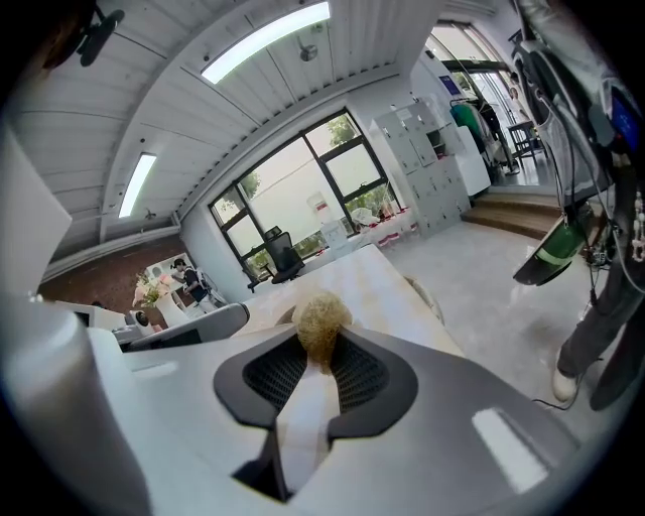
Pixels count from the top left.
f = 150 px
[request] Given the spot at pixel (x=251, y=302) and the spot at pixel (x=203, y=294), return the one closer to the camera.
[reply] spot at pixel (x=251, y=302)
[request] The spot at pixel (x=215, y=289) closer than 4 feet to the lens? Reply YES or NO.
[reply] NO
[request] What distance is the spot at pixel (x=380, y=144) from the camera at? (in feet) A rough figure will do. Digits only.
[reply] 6
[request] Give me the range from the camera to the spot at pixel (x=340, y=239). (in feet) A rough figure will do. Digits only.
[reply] 7
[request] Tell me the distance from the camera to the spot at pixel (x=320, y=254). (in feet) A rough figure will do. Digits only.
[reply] 8
